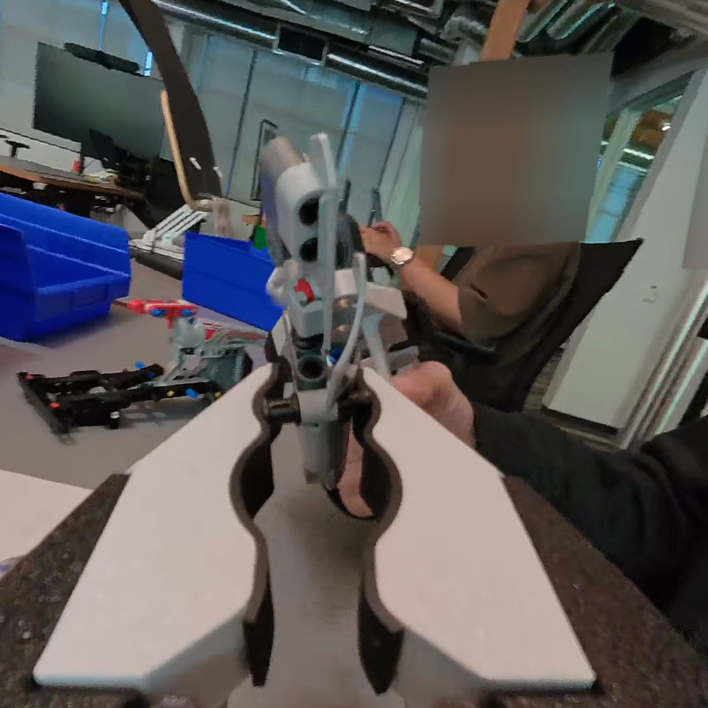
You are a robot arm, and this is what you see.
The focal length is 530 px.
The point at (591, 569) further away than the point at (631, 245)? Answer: no
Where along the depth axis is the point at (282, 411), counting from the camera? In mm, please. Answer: 119
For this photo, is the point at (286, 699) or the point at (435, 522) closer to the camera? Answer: point at (435, 522)
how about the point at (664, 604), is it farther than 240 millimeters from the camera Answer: yes
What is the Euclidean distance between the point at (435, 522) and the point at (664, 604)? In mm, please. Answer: 384
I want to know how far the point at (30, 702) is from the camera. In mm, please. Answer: 53
